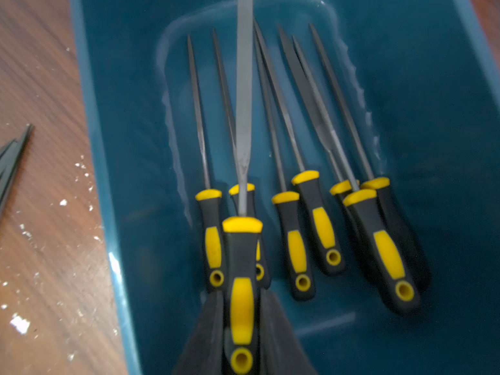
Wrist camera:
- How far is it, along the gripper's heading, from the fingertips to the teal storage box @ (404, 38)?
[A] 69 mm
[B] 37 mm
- [A] 69 mm
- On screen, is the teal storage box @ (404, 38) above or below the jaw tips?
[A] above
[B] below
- [A] above
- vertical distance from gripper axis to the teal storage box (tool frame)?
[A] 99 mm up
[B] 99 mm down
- [A] 99 mm up
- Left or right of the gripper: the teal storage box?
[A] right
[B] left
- [A] right
